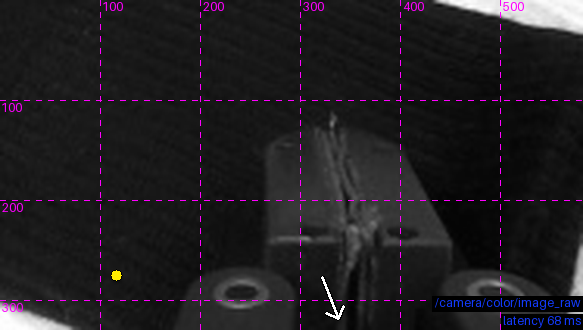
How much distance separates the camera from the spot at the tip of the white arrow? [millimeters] About 79 millimeters
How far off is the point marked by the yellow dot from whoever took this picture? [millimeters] About 91 millimeters
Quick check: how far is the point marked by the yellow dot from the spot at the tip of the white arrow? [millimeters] About 32 millimeters
